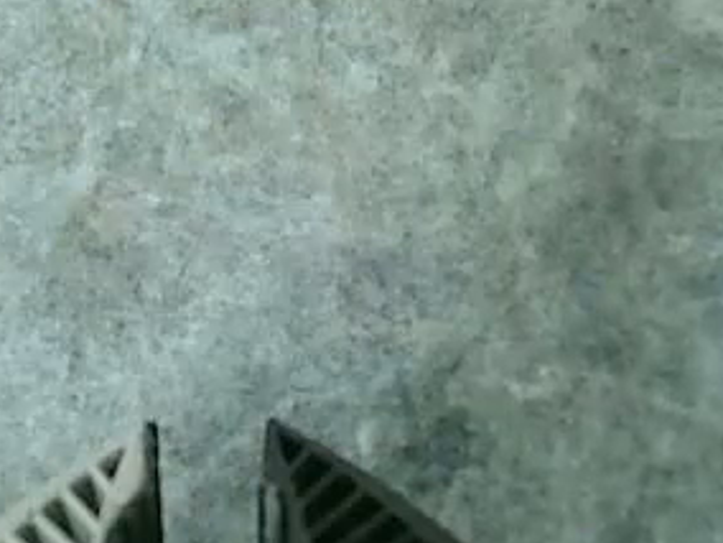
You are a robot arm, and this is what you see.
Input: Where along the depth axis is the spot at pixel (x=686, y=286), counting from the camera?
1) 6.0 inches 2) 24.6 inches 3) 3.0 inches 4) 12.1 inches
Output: 1
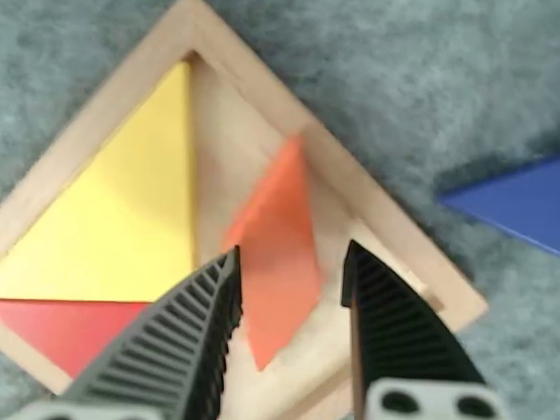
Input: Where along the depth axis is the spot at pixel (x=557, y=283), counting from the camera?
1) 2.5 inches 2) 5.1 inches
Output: 2
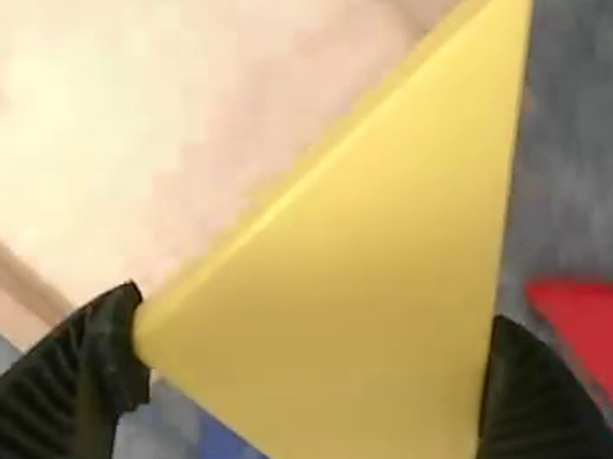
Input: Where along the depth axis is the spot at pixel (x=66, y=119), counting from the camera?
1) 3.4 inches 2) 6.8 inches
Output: 2
